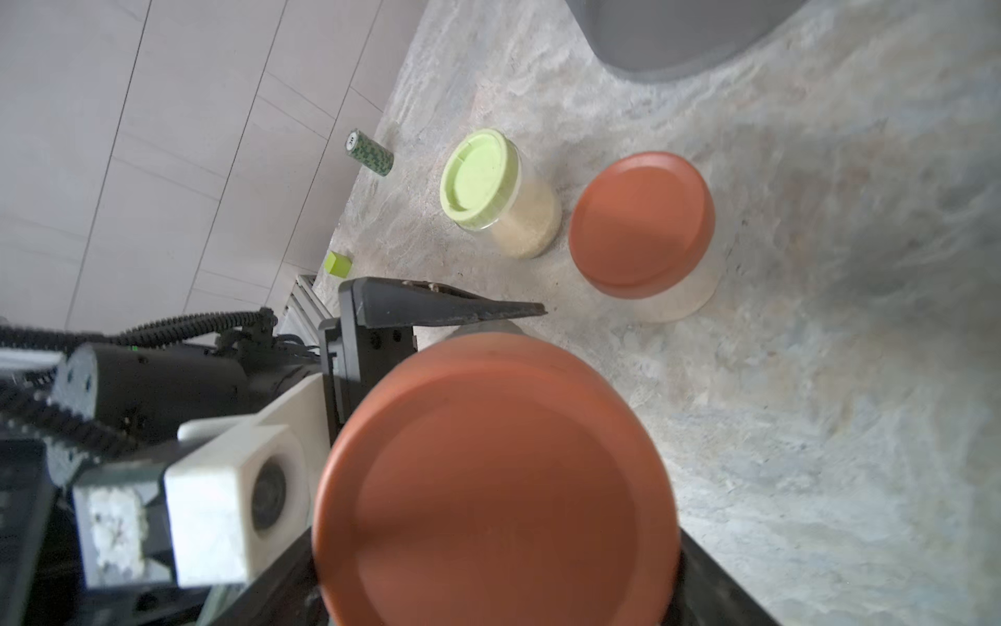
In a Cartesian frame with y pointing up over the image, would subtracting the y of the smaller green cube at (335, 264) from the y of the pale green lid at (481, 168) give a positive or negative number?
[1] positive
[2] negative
[1]
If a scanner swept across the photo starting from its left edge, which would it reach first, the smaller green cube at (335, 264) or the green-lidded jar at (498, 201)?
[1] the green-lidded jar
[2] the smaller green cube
[2]
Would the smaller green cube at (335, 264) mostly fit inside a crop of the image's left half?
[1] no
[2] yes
[2]
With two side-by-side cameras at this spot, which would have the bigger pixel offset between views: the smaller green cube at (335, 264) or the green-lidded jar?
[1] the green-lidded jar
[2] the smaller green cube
[1]
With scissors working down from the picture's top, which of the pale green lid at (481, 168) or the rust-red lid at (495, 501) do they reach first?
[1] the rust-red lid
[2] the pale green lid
[2]
